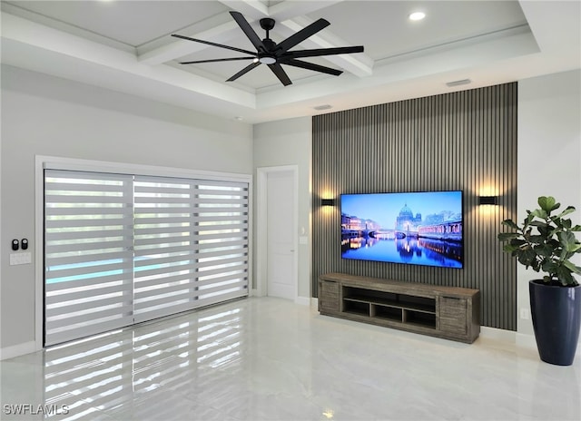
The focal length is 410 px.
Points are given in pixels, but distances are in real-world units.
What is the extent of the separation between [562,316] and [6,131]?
17.9ft

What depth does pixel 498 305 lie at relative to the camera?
4.50m

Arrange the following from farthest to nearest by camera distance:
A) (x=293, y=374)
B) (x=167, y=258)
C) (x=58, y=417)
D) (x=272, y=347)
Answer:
(x=167, y=258) → (x=272, y=347) → (x=293, y=374) → (x=58, y=417)

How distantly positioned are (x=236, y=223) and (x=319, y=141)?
181cm

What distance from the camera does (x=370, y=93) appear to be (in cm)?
482

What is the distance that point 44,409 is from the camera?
2.97 m

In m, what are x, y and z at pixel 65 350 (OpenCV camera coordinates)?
(-2.29, 1.43, 4.17)

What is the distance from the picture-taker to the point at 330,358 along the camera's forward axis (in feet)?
12.9

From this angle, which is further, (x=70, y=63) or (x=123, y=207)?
(x=123, y=207)

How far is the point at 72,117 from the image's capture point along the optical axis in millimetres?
4422

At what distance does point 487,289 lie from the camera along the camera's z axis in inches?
180

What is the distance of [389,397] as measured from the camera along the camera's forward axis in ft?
10.3

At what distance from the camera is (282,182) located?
21.3ft

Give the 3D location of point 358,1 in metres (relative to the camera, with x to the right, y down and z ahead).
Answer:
(0.52, -1.62, 3.16)

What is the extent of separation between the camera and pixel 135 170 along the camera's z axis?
16.4 ft

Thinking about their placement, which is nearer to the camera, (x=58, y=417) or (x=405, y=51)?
(x=58, y=417)

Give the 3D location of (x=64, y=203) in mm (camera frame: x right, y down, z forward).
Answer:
(-2405, -73, 4355)

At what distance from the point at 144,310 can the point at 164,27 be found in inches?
132

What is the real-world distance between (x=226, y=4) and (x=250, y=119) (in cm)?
334

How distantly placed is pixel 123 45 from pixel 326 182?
3.14 metres

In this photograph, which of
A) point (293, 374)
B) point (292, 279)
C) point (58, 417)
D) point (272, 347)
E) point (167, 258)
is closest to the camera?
point (58, 417)

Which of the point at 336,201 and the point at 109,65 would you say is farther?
the point at 336,201

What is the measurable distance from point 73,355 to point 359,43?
4168 millimetres
